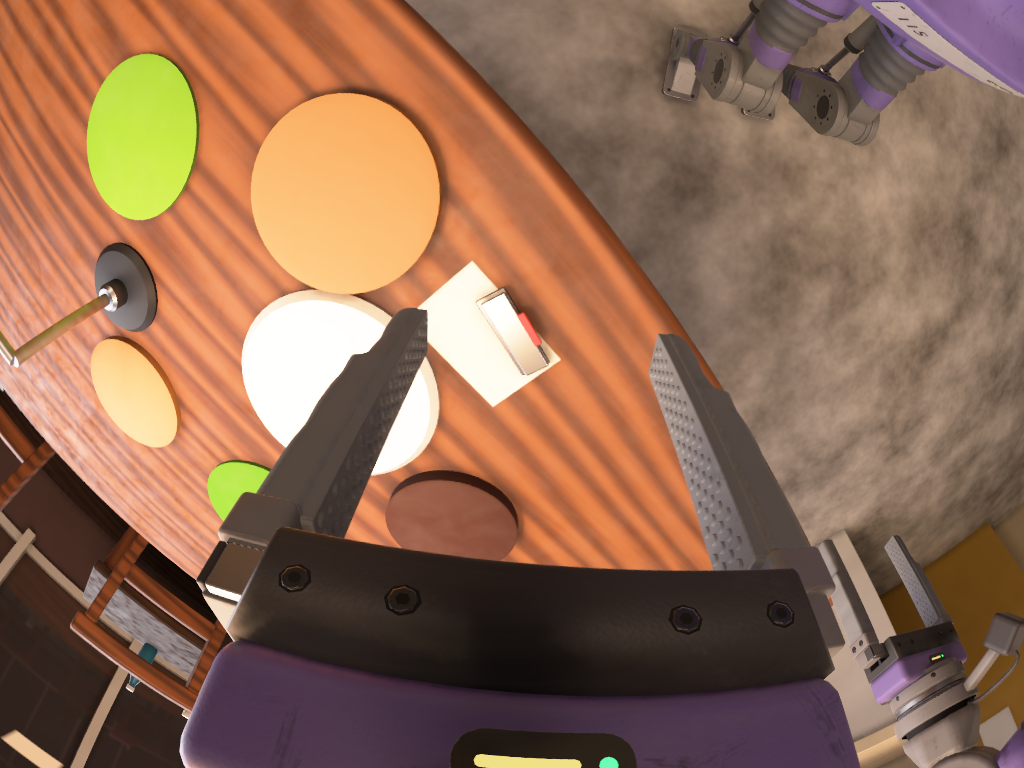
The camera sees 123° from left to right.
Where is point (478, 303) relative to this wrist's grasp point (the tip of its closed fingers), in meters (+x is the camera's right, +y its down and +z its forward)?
(-0.042, -0.060, 0.270)

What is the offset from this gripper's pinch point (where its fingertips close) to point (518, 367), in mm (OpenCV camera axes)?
(-4, -1, 302)

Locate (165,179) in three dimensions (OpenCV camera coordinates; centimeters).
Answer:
(-36.5, -21.5, 37.5)

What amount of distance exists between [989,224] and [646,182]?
1.245 m

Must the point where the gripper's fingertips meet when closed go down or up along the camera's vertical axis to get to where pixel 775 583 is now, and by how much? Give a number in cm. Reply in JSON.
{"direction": "down", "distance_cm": 4.5}

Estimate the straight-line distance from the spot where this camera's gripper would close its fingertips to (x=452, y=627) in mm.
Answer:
125

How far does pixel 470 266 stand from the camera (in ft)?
1.385

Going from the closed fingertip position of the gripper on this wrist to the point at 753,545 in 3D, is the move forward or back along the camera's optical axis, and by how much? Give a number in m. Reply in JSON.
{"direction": "back", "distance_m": 0.088}

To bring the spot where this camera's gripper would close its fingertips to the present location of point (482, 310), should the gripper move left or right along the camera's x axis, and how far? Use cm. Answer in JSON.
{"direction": "left", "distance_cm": 3.8}

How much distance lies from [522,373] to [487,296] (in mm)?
87

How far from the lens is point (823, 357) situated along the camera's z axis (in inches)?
48.43

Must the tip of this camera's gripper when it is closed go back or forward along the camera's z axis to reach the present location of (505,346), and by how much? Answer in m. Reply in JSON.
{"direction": "forward", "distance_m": 0.291}

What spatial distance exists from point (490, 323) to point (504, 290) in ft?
0.118

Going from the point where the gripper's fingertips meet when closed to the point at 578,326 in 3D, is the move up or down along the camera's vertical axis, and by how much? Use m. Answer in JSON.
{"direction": "up", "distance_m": 0.040}

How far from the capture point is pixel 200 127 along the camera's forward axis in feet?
1.165

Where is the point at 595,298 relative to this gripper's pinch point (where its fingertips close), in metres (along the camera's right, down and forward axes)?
(0.067, -0.064, 0.265)

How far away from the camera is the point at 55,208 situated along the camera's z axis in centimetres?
39.0

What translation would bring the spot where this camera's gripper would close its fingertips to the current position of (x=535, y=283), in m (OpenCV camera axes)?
(0.011, -0.077, 0.261)

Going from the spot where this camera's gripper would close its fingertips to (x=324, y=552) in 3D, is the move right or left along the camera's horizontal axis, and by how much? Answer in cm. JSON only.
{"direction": "left", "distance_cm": 3.6}

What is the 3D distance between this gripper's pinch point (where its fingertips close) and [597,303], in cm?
28.2
